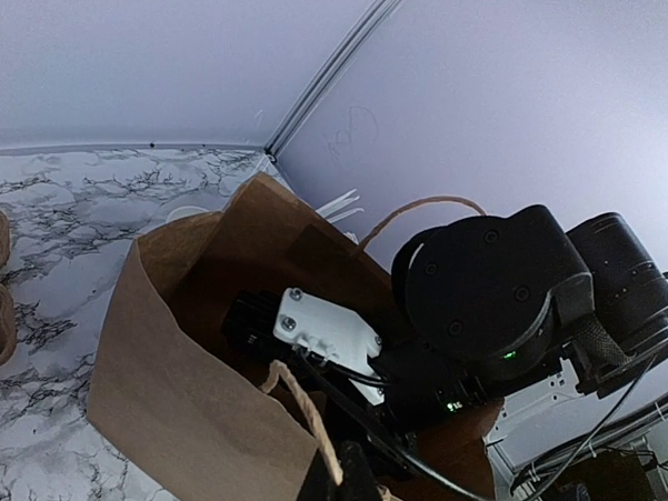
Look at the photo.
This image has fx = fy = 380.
* **depth diff the surface at x=439, y=68 - the surface at x=249, y=277:** 39.7 cm
* **range to the surface at x=286, y=142:** 94.8 cm
* **estimated 3D distance, the surface at x=225, y=6 to the surface at x=249, y=277:** 51.6 cm
* **depth to the surface at x=344, y=22:** 72.6 cm
* **real distance the surface at x=439, y=68 to the surface at x=47, y=210:** 75.1 cm
* **the surface at x=212, y=487 depth:** 25.0 cm
